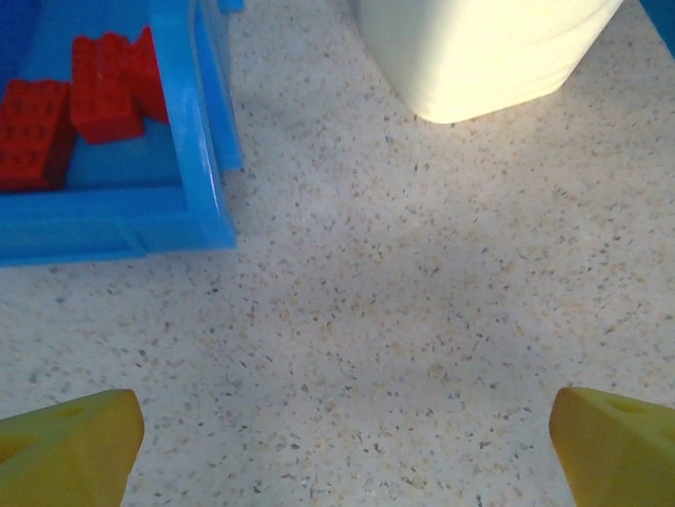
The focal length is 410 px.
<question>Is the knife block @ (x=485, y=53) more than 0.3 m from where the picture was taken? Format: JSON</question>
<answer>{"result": false}</answer>
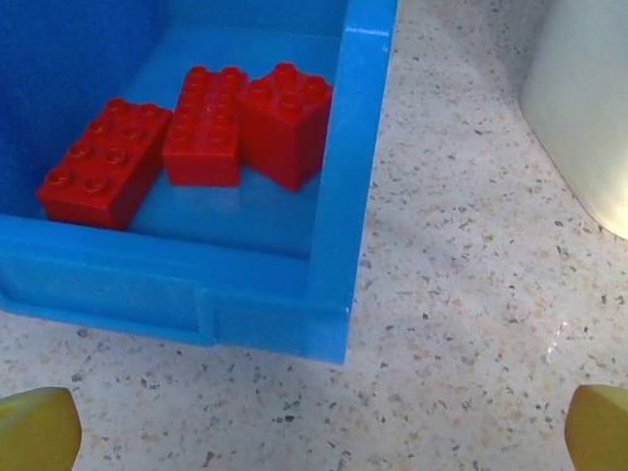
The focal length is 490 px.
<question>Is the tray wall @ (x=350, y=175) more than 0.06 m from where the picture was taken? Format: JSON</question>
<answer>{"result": true}</answer>
